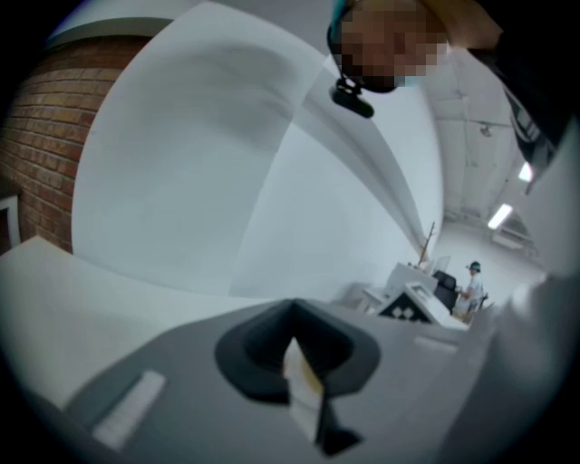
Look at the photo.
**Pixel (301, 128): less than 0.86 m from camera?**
Yes

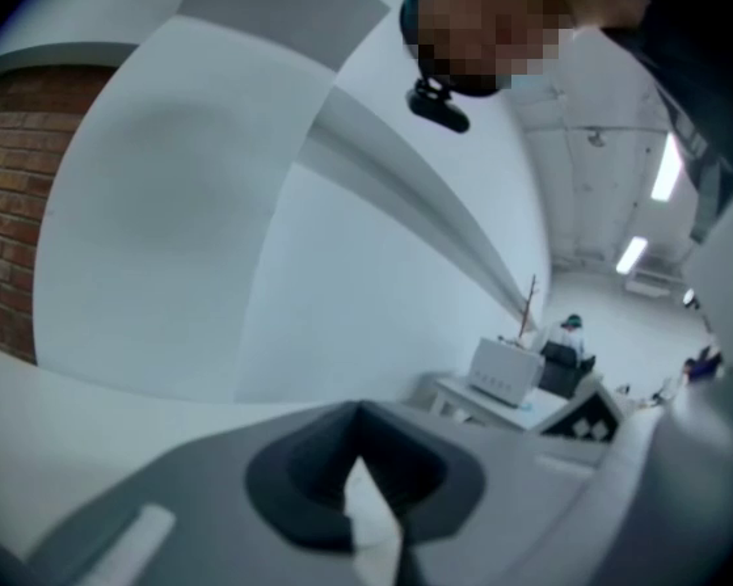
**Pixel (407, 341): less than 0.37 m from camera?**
No

